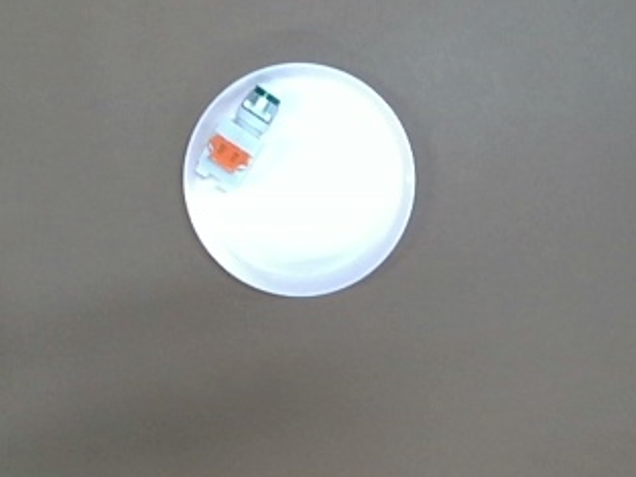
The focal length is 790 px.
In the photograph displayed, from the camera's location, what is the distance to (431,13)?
636 millimetres

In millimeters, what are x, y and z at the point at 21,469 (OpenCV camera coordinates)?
(-259, 203, 674)

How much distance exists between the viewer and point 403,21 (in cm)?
63.7

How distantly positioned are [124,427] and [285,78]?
1.063 ft

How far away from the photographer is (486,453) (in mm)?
666

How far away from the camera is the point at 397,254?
653mm

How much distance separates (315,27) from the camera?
63.9cm

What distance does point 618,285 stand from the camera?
0.652 m

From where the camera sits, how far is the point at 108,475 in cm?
67.3

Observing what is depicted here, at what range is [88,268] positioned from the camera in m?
0.658

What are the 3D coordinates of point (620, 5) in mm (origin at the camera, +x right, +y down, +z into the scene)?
(240, -185, 633)

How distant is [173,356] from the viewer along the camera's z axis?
26.11 inches

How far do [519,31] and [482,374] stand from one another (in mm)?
282

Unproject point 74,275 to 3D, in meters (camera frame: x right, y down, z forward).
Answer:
(-0.204, 0.031, 0.659)

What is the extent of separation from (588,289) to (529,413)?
11.6 cm

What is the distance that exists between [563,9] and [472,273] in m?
0.222

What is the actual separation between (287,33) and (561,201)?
261 millimetres

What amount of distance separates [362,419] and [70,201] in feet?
1.002
